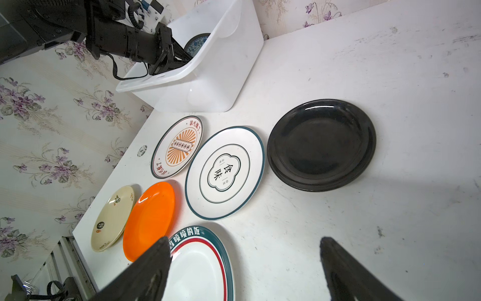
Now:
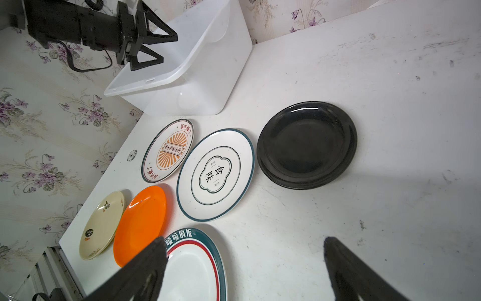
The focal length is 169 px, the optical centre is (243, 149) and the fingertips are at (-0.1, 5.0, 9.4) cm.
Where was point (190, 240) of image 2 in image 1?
[197, 238]
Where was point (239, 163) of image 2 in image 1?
[249, 162]
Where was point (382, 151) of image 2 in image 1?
[404, 153]
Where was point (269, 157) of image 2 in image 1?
[280, 156]
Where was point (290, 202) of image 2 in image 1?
[301, 204]
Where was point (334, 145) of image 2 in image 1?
[350, 146]
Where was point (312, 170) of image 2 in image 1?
[326, 171]
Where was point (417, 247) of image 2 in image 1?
[442, 260]
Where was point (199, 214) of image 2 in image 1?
[207, 212]
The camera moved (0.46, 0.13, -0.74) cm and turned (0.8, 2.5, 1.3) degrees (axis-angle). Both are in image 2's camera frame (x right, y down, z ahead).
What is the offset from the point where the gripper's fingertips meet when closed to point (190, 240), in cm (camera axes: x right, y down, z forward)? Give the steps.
In image 1: (197, 238)
Lens distortion: small
With the camera's turn undone = (197, 238) rotated by (-0.8, -2.5, -1.3) degrees = (191, 243)
Parallax in y = 243 - 240 = 3 px, too small to triangulate
Depth ≈ 28.2 cm
Right of the camera ≈ -9.0 cm
Down from the camera ≈ 14.3 cm
Offset = (right, down, depth) - fingertips = (-9.0, 14.3, 28.2) - (-0.1, 5.0, 9.4) = (-8.9, 9.3, 18.8) cm
Would the fingertips close on that exact spot? no
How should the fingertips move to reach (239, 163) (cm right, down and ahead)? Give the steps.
In image 1: (249, 162)
Lens distortion: small
With the camera's turn undone = (249, 162) rotated by (-0.8, -2.5, -1.3) degrees = (242, 164)
Parallax in x = 242 - 239 = 3 px, too small to triangulate
Depth ≈ 32.0 cm
Right of the camera = (x - centre x) × depth / focal length = (239 - 243) × 32.0 / 169 = -0.8 cm
Down from the camera = (y - centre y) × depth / focal length = (163 - 149) × 32.0 / 169 = 2.7 cm
Offset = (right, down, depth) - fingertips = (-0.8, 2.7, 32.0) - (-0.1, 5.0, 9.4) = (-0.7, -2.3, 22.6) cm
Would the fingertips close on that exact spot? no
